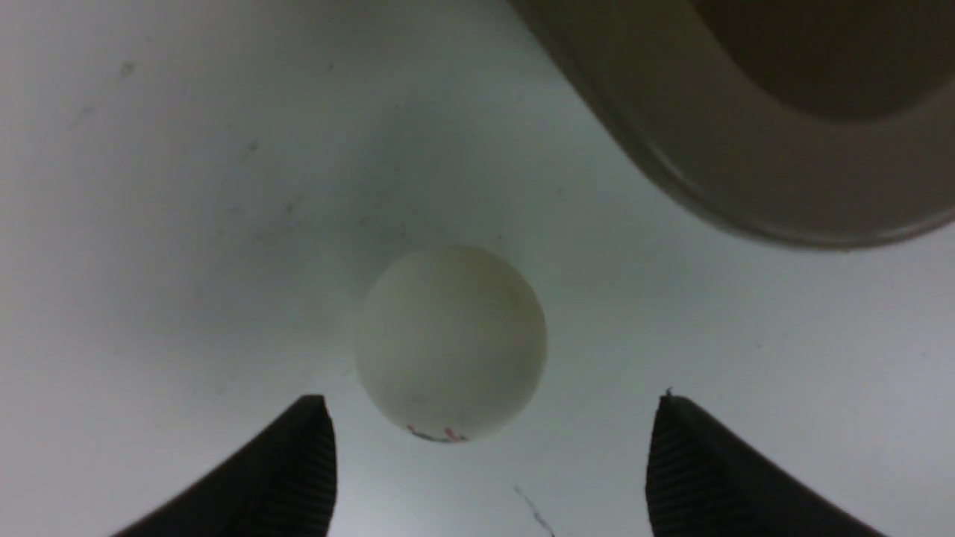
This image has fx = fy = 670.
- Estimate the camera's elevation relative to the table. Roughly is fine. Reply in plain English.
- It's 161 millimetres up.
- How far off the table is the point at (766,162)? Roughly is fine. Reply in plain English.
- It's 88 millimetres up.
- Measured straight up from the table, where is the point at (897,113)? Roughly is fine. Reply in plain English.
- Its height is 89 millimetres.
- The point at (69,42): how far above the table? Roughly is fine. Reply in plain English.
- Its height is 0 millimetres.
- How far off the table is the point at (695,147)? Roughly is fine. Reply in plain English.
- It's 88 millimetres up.
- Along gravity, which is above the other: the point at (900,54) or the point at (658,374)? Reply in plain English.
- It's the point at (900,54).
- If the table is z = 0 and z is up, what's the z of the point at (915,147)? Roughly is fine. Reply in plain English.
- It's 89 millimetres up.
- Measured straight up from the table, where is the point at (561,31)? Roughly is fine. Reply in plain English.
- It's 87 millimetres up.
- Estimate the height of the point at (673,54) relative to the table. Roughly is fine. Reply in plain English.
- It's 89 millimetres up.
